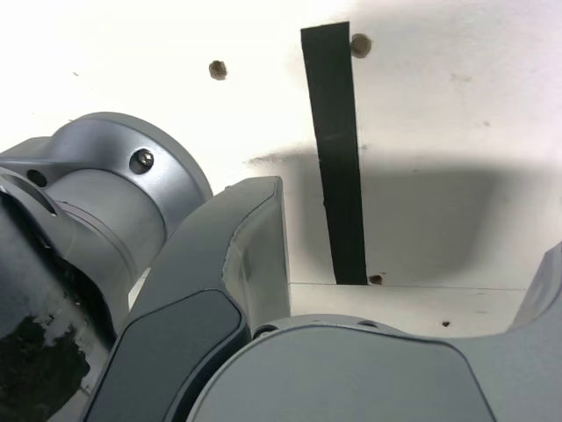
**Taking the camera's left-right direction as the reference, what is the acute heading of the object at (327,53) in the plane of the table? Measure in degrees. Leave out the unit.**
79

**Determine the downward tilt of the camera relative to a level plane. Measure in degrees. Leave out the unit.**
53

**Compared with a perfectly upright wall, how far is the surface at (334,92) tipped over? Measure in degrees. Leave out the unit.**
89

